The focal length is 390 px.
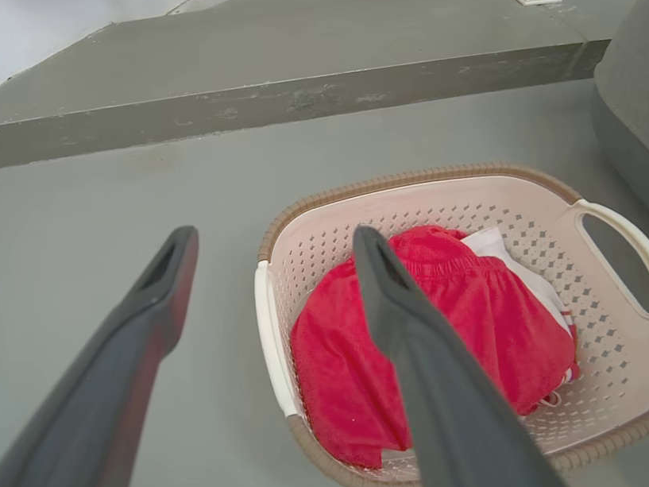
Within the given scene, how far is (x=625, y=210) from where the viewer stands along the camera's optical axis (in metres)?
0.53

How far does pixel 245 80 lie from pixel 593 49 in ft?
1.79

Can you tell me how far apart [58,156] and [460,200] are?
1.815 ft

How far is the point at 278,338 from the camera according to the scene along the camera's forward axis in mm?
266

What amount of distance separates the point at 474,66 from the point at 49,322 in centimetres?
67.6

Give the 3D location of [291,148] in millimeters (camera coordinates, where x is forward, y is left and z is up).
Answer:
(563, 49, 142)

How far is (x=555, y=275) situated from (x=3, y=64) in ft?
2.50

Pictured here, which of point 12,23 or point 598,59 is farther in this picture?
point 598,59

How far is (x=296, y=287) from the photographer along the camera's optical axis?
371 mm

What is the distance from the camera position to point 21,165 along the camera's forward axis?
0.51 meters

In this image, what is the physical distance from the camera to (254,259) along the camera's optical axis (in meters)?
0.47

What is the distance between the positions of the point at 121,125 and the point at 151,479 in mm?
445

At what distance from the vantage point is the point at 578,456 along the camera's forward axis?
25.3cm

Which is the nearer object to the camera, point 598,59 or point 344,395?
point 344,395

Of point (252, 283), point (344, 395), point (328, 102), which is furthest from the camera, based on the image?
point (328, 102)

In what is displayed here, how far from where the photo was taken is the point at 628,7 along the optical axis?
686mm

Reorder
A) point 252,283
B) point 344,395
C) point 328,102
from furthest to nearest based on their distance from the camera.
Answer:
point 328,102 → point 252,283 → point 344,395

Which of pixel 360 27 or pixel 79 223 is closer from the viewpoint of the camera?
pixel 79 223

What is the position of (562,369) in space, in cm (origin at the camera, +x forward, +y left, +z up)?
(33.8, -18.6, -9.9)

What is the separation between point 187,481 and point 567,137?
654mm

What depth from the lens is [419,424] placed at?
72mm

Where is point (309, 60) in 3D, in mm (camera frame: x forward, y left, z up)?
(560, 21, 273)

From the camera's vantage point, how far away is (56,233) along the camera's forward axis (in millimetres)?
461
